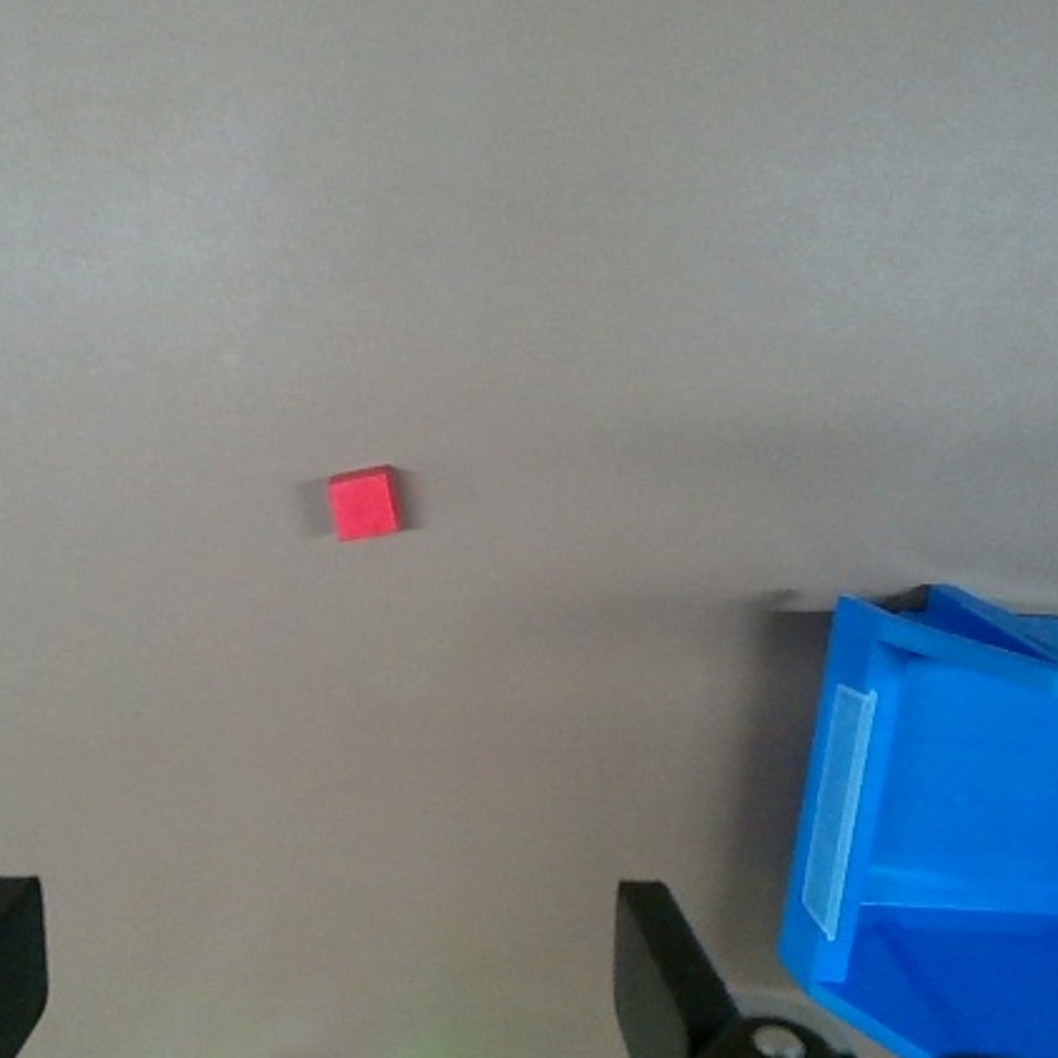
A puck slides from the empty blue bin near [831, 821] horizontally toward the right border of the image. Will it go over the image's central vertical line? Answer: No.
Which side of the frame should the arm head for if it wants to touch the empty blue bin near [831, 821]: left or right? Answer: Right.
